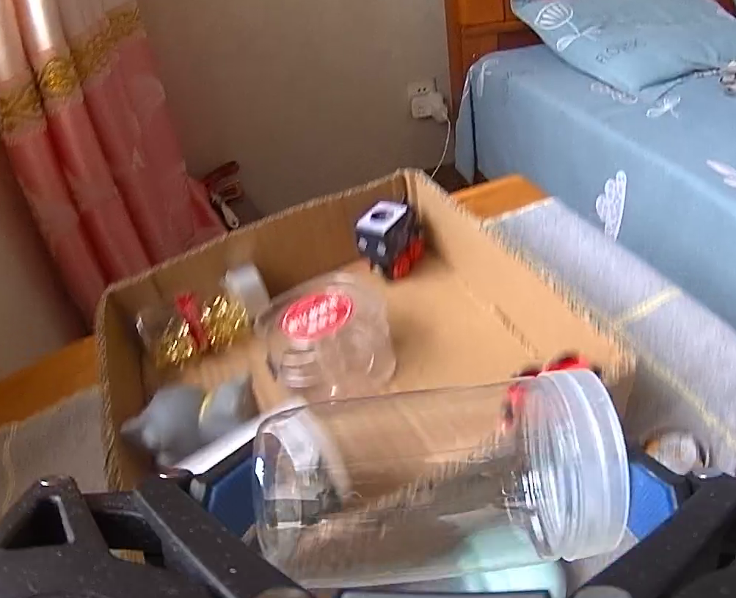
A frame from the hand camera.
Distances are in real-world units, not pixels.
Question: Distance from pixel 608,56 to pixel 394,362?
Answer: It's about 0.984 metres.

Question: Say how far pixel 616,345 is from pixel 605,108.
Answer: About 0.826 metres, straight-line.

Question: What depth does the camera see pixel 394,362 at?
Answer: The camera is 0.336 metres from pixel 394,362.

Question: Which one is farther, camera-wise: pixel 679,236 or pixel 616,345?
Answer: Pixel 679,236 is further.

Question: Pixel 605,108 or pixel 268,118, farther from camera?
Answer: Pixel 268,118 sits farther back.

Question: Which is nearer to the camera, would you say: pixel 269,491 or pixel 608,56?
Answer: Pixel 269,491 is closest.

